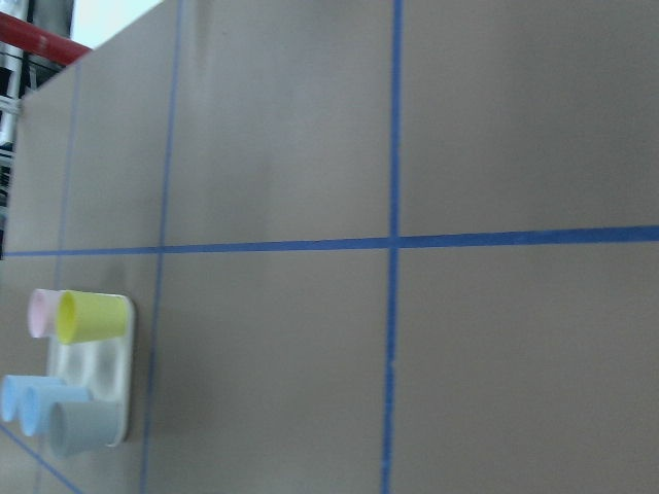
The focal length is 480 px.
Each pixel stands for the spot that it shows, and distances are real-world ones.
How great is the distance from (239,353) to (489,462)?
29.5 centimetres

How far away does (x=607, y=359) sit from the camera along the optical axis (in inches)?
11.58

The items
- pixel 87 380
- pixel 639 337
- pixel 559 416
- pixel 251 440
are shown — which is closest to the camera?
pixel 639 337

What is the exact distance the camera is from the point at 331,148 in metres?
0.472

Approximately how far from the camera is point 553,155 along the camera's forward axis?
0.329 metres

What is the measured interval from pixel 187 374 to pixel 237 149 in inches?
11.29

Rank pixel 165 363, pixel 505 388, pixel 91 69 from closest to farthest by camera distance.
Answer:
pixel 505 388 → pixel 165 363 → pixel 91 69

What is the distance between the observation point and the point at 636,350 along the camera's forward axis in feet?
0.933

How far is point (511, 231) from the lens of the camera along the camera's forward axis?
0.343 metres

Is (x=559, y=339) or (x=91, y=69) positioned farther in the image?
(x=91, y=69)

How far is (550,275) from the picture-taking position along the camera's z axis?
322 mm

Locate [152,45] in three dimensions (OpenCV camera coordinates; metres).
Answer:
(-0.284, -0.320, 0.760)

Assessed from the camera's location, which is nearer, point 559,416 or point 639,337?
point 639,337

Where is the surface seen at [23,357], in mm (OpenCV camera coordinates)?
(-662, 242, 1021)

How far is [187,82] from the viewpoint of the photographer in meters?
0.673

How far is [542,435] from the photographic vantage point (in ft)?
1.030

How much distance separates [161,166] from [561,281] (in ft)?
1.887

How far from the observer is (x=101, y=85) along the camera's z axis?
2.902 ft

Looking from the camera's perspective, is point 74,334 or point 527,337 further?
point 74,334

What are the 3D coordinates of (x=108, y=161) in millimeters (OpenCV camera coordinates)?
(-386, -147, 828)

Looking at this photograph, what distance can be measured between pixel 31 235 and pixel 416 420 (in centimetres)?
103.0

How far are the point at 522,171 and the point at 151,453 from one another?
1.911 ft

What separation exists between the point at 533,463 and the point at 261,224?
347mm
